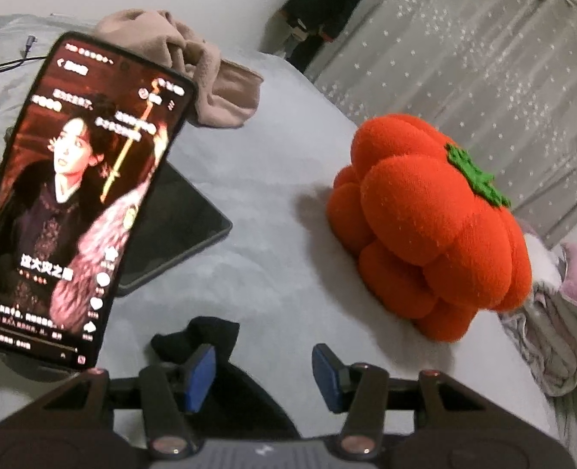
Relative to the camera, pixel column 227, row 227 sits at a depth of 358 mm.
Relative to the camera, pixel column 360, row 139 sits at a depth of 434 mm.
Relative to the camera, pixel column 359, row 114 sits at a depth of 2316 mm.
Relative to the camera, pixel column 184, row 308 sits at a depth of 259 mm.
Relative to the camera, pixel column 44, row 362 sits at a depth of 128 mm.
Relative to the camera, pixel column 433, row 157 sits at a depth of 402 mm.
